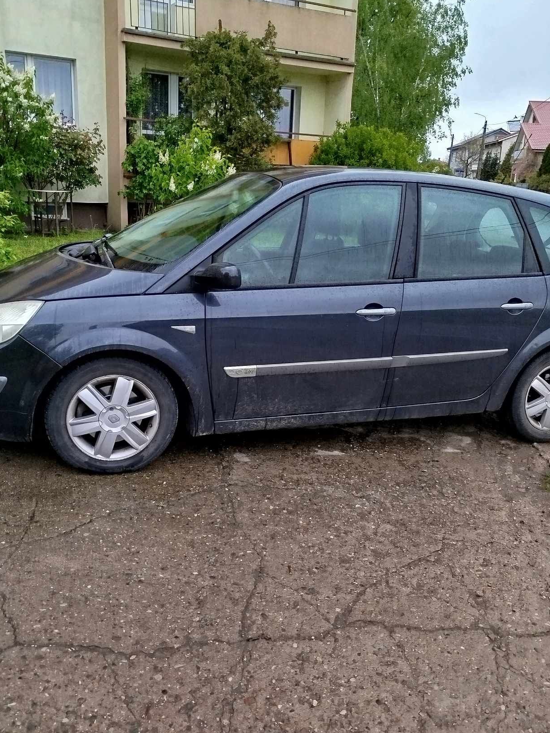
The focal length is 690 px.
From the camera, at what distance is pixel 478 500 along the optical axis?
12.8 feet

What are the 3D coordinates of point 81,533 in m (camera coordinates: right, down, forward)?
(-0.92, 0.79, 3.28)

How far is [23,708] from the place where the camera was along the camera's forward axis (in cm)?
224

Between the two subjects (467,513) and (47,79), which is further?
(47,79)

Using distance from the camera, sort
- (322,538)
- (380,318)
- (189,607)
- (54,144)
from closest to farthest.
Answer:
(189,607) < (322,538) < (380,318) < (54,144)

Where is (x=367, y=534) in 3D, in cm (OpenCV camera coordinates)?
(46, 84, 345)

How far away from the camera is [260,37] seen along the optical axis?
17116mm

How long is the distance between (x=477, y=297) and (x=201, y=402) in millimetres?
1847

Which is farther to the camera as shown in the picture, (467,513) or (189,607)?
(467,513)

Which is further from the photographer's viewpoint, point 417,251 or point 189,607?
point 417,251

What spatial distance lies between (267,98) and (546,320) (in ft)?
42.9

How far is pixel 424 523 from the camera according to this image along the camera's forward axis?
142 inches

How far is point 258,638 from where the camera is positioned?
2.65 meters

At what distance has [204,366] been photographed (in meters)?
3.85

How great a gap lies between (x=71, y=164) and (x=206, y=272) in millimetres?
12372

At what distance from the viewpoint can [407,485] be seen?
4020 mm

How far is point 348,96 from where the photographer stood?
19.3m

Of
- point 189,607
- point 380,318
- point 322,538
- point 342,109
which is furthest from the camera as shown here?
point 342,109

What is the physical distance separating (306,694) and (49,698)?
862mm

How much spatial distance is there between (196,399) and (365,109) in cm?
3149

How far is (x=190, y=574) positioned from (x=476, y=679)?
1.24m

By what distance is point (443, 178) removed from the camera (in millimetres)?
4444

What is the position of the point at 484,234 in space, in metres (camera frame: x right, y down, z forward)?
(1.35, -0.85, 4.47)
